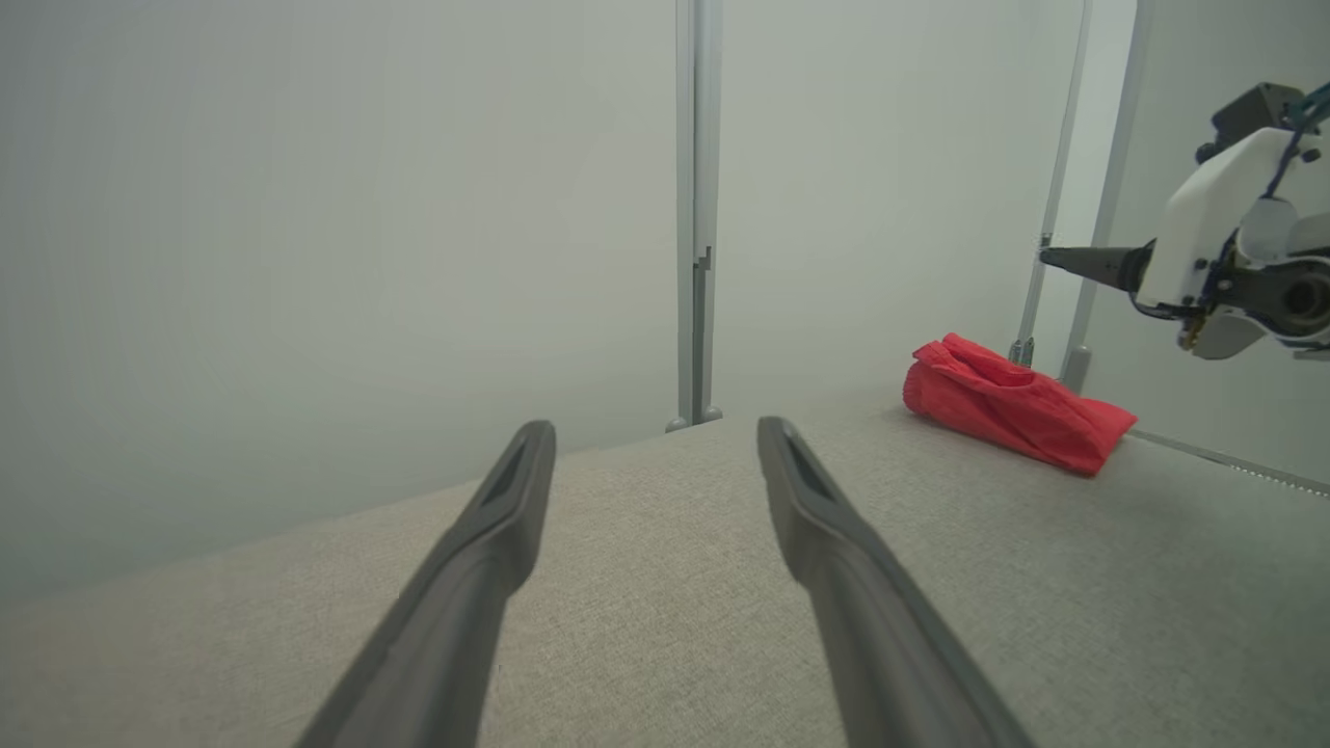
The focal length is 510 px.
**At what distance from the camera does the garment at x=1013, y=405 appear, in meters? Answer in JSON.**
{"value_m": 0.382}

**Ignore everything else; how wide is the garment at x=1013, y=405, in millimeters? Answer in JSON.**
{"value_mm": 64}

